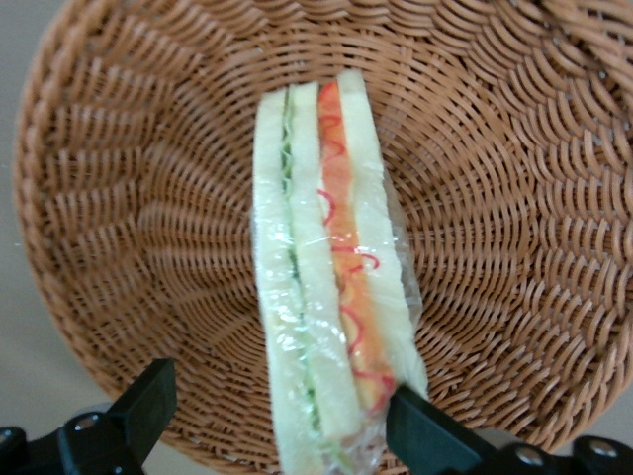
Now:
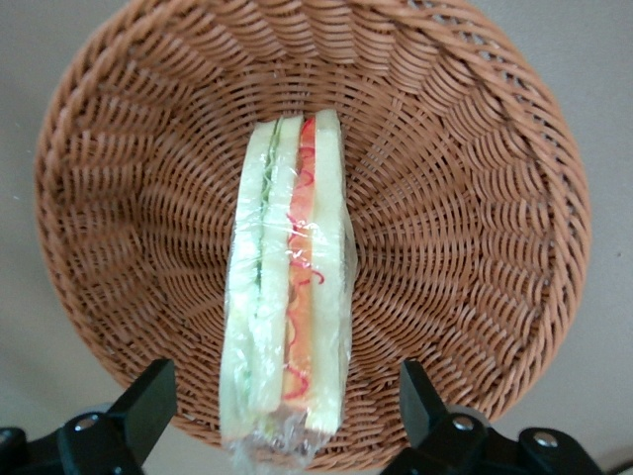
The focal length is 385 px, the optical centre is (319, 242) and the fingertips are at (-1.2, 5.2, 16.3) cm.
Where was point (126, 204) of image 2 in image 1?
[124, 229]
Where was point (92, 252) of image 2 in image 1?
[95, 288]
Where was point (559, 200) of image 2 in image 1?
out of view
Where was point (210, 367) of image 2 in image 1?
[246, 398]
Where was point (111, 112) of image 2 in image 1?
[86, 125]
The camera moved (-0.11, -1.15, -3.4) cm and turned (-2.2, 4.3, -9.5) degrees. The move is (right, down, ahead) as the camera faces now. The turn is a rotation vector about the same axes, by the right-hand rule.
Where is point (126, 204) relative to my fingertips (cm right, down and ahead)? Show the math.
Same point in image 1: (124, 229)
Lens distortion: small
Corrected for the turn = (124, 229) rotated by (2.2, -4.3, 9.5) degrees = (92, 177)
Disparity in x = 92 - 126 = -34 px
Pixels from centre = 92 - 319 = -227 px
Depth = (focal length * move right - pixels from centre * move ahead) / disparity = (385 * (-0.11) - (-227) * (-3.4)) / (-34) = (-42.35 - 771.8) / (-34) = -814.15 / (-34) = 23.9 cm
Right of the camera = (x - centre x) * depth / focal length = (126 - 319) * 23.9 / 385 = -12.0 cm
Down from the camera = (y - centre y) * depth / focal length = (204 - 242) * 23.9 / 385 = -2.4 cm
From the fingertips = (right, down, depth) - fingertips = (-12.0, -2.4, 23.9) - (-1.2, 5.2, 16.3) = (-10.8, -7.6, 7.6) cm
Between the fingers? no
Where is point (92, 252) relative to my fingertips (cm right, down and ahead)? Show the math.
Same point in image 1: (95, 288)
Lens distortion: small
Corrected for the turn = (95, 288) rotated by (2.2, -4.3, 9.5) degrees = (52, 233)
Disparity in x = 52 - 92 = -40 px
Pixels from centre = 52 - 319 = -267 px
Depth = (focal length * move right - pixels from centre * move ahead) / disparity = (385 * (-0.11) - (-267) * (-3.4)) / (-40) = (-42.35 - 907.8) / (-40) = -950.15 / (-40) = 23.8 cm
Right of the camera = (x - centre x) * depth / focal length = (92 - 319) * 23.8 / 385 = -14.0 cm
Down from the camera = (y - centre y) * depth / focal length = (252 - 242) * 23.8 / 385 = 0.6 cm
From the fingertips = (right, down, depth) - fingertips = (-14.0, 0.6, 23.8) - (-1.2, 5.2, 16.3) = (-12.8, -4.6, 7.5) cm
Between the fingers? no
